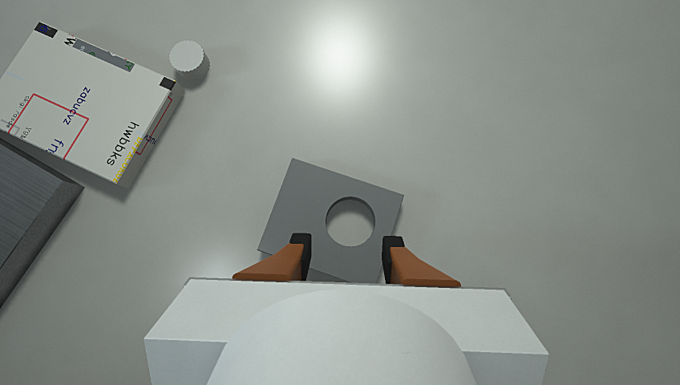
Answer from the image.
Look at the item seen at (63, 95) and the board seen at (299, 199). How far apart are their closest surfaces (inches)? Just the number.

3.3

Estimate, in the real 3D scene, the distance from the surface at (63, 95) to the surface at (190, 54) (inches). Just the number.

3.1

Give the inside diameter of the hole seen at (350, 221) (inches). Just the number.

1.1

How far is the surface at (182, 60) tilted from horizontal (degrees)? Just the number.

0

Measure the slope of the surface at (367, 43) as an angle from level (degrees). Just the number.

0

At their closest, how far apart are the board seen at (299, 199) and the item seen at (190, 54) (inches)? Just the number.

3.3

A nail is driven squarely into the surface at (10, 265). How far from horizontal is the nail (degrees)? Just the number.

0

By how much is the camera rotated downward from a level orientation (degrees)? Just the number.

79

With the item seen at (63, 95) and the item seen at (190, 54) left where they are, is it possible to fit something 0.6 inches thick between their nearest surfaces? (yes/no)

No

